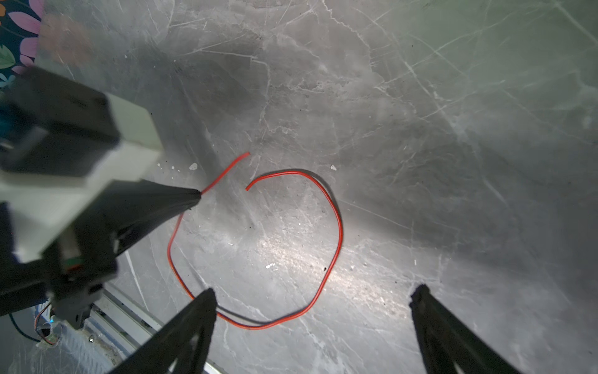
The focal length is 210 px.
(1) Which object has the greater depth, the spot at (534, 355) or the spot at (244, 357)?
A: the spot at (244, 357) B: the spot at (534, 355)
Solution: A
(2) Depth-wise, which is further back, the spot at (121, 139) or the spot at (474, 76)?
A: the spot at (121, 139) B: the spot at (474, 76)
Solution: B
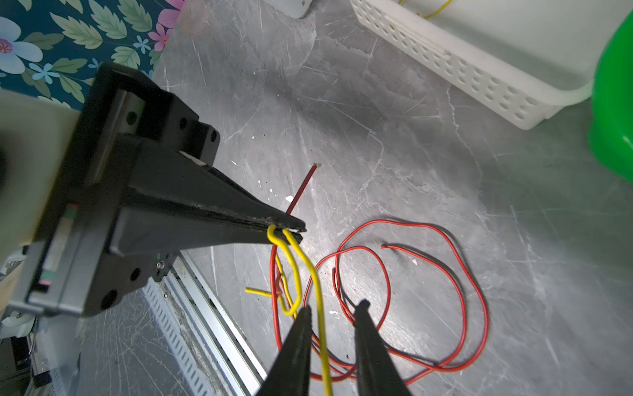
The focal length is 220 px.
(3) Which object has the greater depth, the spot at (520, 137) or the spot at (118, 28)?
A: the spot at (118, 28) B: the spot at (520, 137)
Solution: A
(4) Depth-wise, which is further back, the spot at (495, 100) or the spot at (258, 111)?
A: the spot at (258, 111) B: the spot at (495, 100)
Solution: A
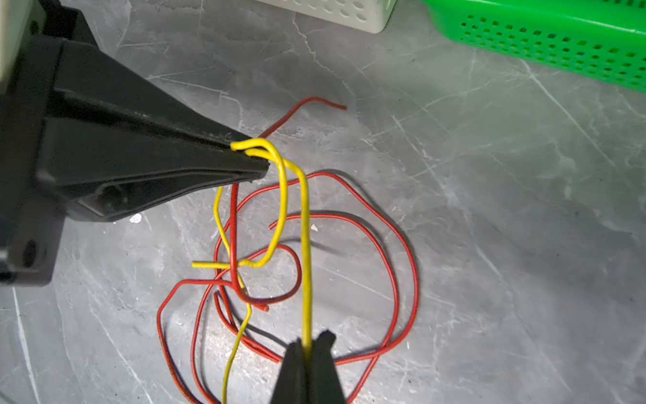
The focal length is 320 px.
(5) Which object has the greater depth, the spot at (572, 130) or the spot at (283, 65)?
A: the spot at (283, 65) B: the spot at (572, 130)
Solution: A
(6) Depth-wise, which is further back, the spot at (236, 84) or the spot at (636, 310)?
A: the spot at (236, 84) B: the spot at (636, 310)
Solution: A
